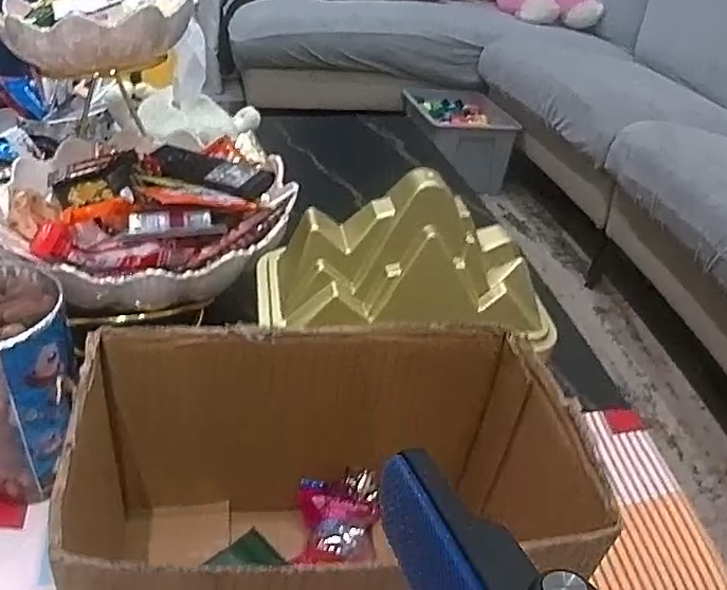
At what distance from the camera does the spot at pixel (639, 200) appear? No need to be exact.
Approximately 1196 mm.
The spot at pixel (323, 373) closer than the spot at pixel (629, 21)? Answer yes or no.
Yes.
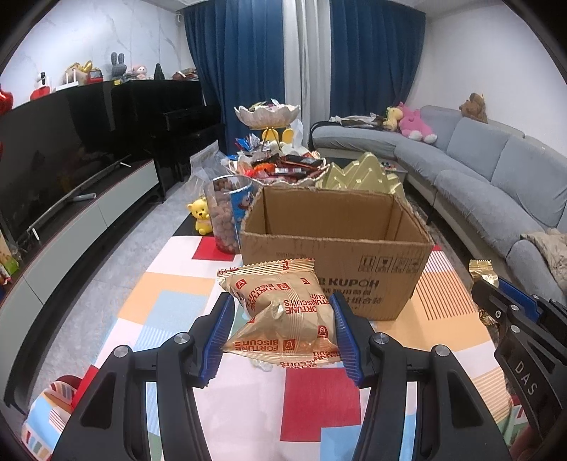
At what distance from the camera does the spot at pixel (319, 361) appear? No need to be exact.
Approximately 90 mm.
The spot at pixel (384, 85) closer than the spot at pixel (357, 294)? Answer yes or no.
No.
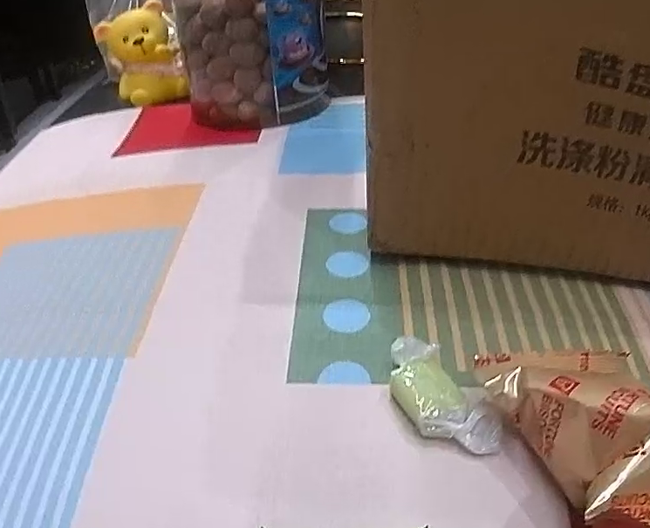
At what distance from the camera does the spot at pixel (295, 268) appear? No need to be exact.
Approximately 218 mm.
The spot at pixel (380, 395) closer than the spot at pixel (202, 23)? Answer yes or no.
Yes.
